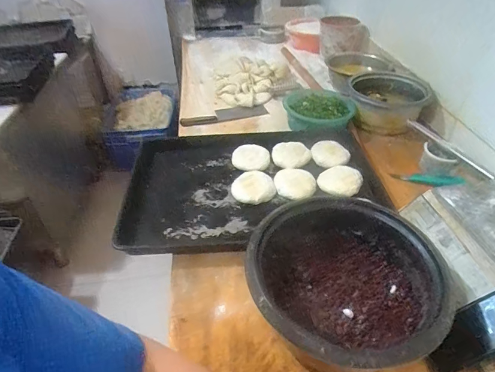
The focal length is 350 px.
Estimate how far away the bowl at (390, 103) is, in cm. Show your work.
Opposite edges: (347, 93), (432, 93)
Physical size: about 25.8 cm
Size in the image = 432 - 347 = 85 px
Distance = focal length * physical size / size in the image = 350 * 25.8 / 85 = 106.2 cm
